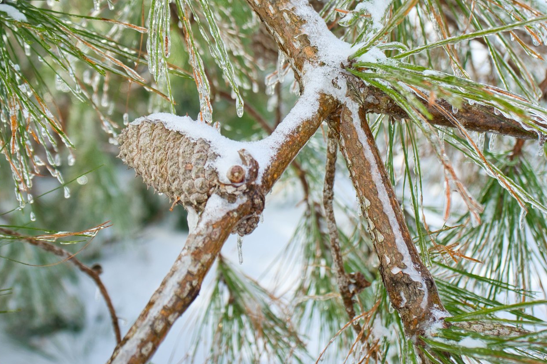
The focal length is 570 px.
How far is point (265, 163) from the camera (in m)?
0.300
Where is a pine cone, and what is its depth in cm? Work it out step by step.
Location: (187, 168)
Endpoints: (119, 136), (262, 204)
Span in the image = sqrt((262 - 119)^2 + (204 - 136)^2) = 158 px
True span: about 8.6 cm
Depth = focal length * true span / span in the image = 570 * 8.6 / 158 = 31.0 cm
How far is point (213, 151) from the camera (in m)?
0.301
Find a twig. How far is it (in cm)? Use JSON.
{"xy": [338, 251], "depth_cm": 40.7}
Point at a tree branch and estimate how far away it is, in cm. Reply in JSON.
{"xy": [515, 128], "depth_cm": 34.3}
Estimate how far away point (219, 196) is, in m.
0.287
